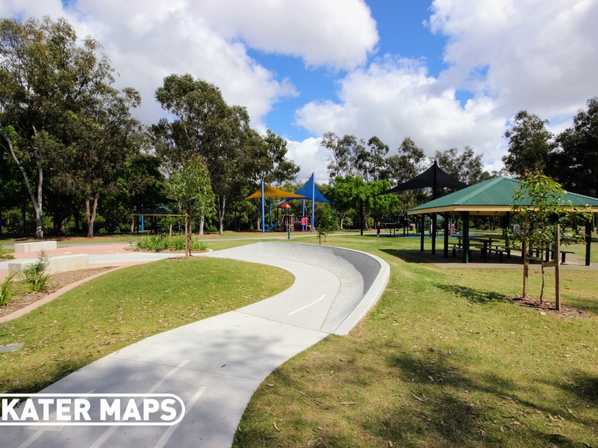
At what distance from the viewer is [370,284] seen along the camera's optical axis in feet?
28.4

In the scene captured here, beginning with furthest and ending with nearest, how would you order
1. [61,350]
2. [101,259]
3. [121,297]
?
[101,259]
[121,297]
[61,350]

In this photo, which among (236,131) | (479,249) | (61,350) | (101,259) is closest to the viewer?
(61,350)

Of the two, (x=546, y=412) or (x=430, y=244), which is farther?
(x=430, y=244)

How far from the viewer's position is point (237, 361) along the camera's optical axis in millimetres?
4326

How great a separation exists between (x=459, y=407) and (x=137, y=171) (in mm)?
37392

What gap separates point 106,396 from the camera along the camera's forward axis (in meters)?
3.43

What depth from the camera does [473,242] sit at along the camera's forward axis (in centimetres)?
2289

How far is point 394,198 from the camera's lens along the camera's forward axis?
45.8 metres

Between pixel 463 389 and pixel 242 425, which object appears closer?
pixel 242 425

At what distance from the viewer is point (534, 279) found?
9576 mm

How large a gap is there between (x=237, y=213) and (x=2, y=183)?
82.1ft

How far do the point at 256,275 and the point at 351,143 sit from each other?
52.7 m

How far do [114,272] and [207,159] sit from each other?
2572 cm

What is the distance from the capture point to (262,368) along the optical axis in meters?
4.11

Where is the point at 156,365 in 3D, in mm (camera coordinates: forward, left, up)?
(4179, 1891, -1877)

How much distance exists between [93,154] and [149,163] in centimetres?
797

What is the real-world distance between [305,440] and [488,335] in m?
3.96

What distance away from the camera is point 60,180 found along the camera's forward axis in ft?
84.7

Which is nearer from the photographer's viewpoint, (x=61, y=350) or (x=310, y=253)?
(x=61, y=350)

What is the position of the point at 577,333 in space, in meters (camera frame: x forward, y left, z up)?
(5.37, -4.56, -1.79)

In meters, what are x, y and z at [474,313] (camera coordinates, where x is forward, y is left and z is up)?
(6.27, -3.38, -1.74)

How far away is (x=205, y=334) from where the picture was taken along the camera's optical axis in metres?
5.40
